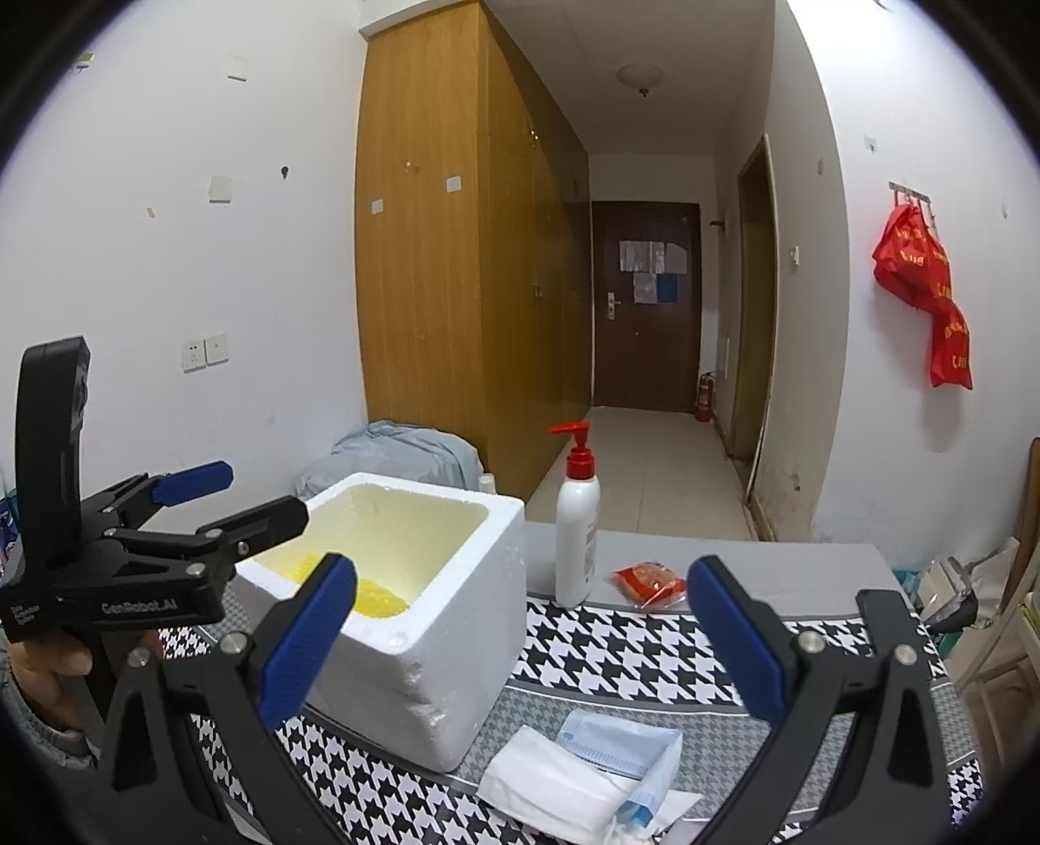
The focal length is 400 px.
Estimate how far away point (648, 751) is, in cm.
21.1
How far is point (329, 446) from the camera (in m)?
1.507
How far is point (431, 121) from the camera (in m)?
1.170
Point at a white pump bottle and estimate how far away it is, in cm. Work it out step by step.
Position in the image: (576, 533)
Edge pixels: (555, 515), (599, 513)
Span in pixels = √((599 - 555)² + (515 - 513)²) = 44 px
Physical span ≈ 4.4 cm
Depth = focal length · physical span / span in pixels = 400 · 4.4 / 44 = 40.0 cm
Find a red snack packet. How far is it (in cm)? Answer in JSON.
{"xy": [650, 585], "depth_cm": 40.1}
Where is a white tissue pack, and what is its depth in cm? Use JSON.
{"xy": [559, 780], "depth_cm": 20.3}
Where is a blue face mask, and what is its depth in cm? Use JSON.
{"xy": [618, 741], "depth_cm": 22.3}
